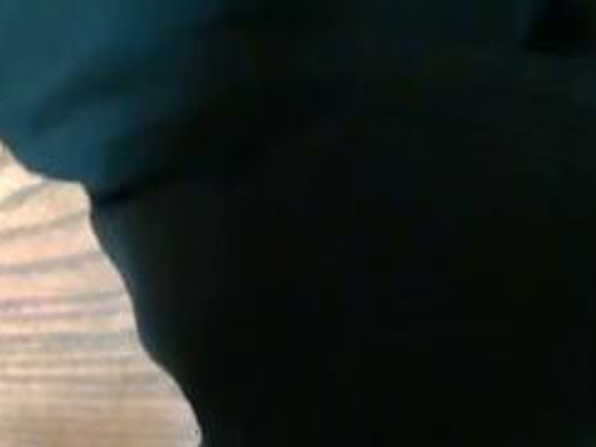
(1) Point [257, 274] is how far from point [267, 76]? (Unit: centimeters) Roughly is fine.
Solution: around 5 cm
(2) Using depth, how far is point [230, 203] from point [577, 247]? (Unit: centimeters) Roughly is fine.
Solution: around 9 cm
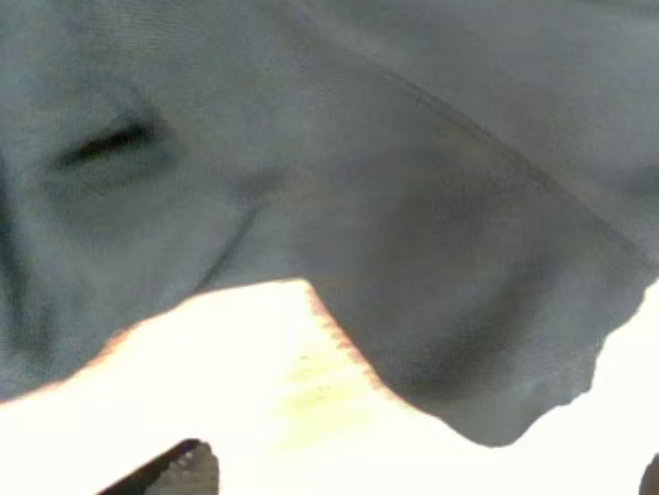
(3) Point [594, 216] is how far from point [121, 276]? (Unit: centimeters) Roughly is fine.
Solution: around 16 cm
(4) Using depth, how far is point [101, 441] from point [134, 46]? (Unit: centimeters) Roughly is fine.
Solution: around 14 cm
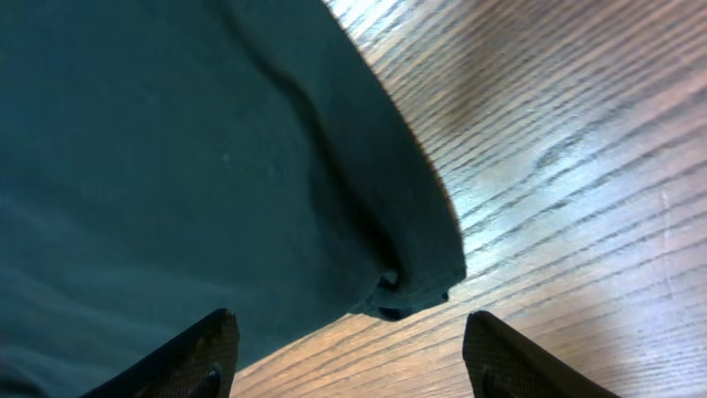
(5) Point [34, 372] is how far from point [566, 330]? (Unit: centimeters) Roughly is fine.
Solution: around 41 cm
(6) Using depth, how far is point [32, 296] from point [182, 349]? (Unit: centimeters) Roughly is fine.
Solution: around 26 cm
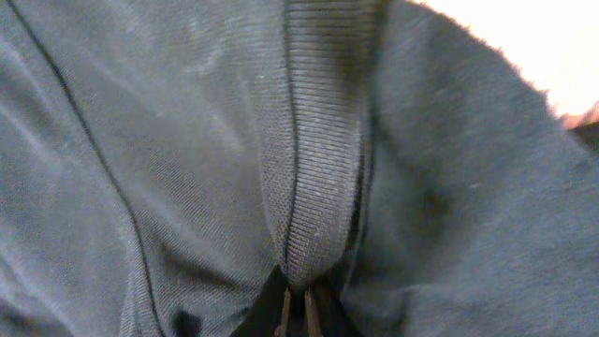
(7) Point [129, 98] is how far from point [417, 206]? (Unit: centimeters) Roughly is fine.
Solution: around 11 cm
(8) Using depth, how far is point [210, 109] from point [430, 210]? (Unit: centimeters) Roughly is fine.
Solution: around 8 cm
